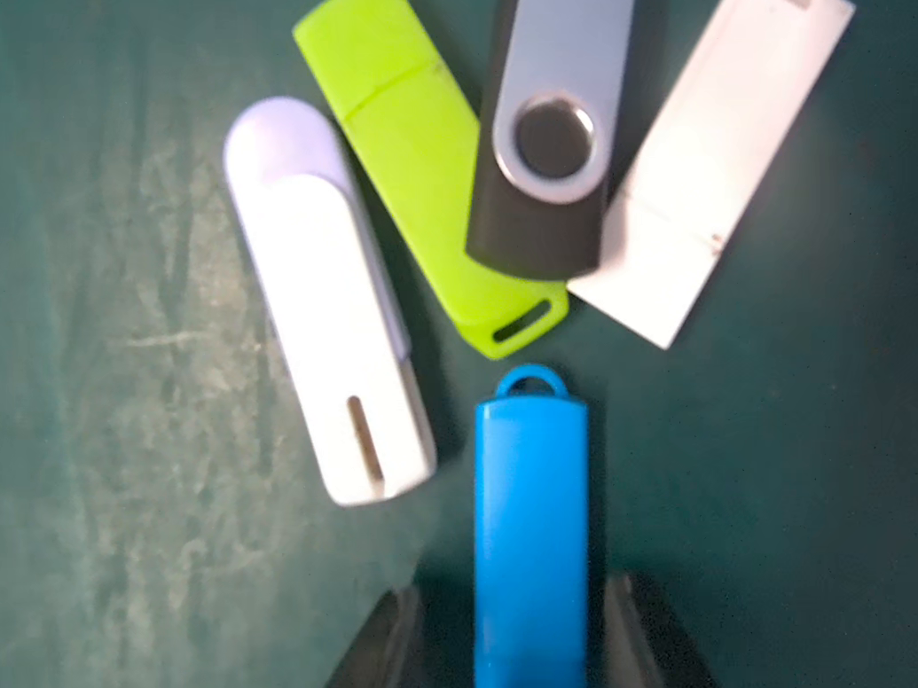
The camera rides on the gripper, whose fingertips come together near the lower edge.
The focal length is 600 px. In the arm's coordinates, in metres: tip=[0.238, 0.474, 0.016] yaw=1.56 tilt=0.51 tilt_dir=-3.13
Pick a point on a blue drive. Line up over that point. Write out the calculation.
Blue drive: pixel (530, 427)
Where the gripper would land: (499, 638)
Error right in the picture: about 0.005 m
Error up in the picture: about 0.032 m
Picture right, in the arm's axes = (cos(yaw), sin(yaw)) = (cos(1.56), sin(1.56)) = (0.011, 1.000)
Picture up, in the arm's axes = (-sin(yaw), cos(yaw)) = (-1.000, 0.011)
Move = error right * picture right + error up * picture up = 0.005 * (0.011, 1.000) + 0.032 * (-1.000, 0.011) = (-0.032, 0.005) m
Goal = tip + move = (0.238, 0.474) + (-0.032, 0.005) = (0.206, 0.479) m
Distance to move = sqrt((-0.032)^2 + 0.005^2) = 0.032 m
Already lined up (within 0.02 m)? 0.032 >= 0.02, so no
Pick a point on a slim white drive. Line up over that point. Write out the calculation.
Slim white drive: pixel (779, 21)
Where the gripper would land: (499, 638)
Error right in the picture: about 0.041 m
Error up in the picture: about 0.089 m
Picture right, in the arm's axes = (cos(yaw), sin(yaw)) = (cos(1.56), sin(1.56)) = (0.011, 1.000)
Picture up, in the arm's axes = (-sin(yaw), cos(yaw)) = (-1.000, 0.011)
Move = error right * picture right + error up * picture up = 0.041 * (0.011, 1.000) + 0.089 * (-1.000, 0.011) = (-0.089, 0.042) m
Goal = tip + move = (0.238, 0.474) + (-0.089, 0.042) = (0.149, 0.516) m
Distance to move = sqrt((-0.089)^2 + 0.042^2) = 0.098 m
Already lined up (within 0.02 m)? 0.098 >= 0.02, so no
